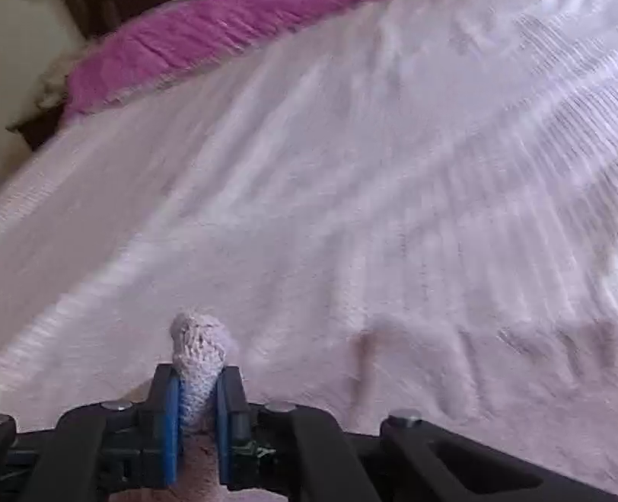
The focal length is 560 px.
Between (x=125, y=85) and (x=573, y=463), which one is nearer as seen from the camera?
(x=573, y=463)

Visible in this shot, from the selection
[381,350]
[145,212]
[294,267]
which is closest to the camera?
[381,350]

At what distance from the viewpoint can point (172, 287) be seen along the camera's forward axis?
0.48m

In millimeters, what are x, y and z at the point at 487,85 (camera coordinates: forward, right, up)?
(605, 207, 182)

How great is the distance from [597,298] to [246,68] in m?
1.06

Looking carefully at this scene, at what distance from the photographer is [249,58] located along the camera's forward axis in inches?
51.14

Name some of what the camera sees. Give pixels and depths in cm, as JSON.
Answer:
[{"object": "garment", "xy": [545, 378], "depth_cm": 25.2}, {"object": "cardigan", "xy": [199, 349], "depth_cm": 13.9}]

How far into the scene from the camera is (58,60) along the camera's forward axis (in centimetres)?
212.5

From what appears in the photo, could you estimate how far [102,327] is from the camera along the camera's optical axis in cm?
46.3

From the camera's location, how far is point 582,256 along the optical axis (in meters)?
0.32

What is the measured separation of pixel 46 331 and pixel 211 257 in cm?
16.9

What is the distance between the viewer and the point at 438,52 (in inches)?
30.86

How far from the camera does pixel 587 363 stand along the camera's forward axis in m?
0.25

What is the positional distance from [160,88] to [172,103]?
0.25 meters

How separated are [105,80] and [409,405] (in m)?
1.47

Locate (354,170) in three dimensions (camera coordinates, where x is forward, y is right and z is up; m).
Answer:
(0.538, 0.044, 0.076)

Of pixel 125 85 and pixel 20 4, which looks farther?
pixel 20 4

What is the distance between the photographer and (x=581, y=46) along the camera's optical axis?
60.5 cm
